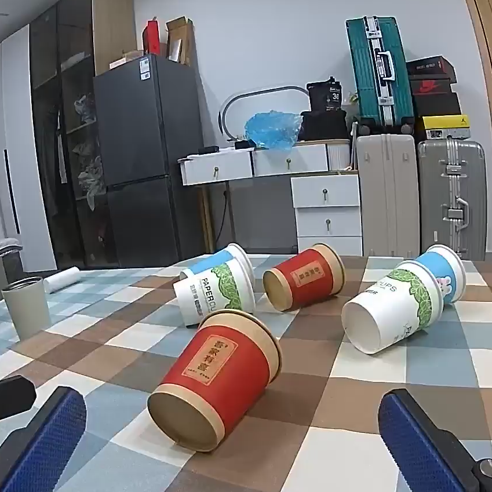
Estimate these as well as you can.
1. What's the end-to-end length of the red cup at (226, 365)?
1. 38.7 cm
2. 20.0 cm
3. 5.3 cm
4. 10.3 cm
4
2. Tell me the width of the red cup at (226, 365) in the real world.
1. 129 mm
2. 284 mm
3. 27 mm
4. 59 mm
4
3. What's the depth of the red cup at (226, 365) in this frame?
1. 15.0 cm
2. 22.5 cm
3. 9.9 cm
2
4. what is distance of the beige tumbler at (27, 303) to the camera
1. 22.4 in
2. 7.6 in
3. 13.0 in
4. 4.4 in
1
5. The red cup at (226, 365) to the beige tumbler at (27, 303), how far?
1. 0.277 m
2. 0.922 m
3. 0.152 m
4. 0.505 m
4
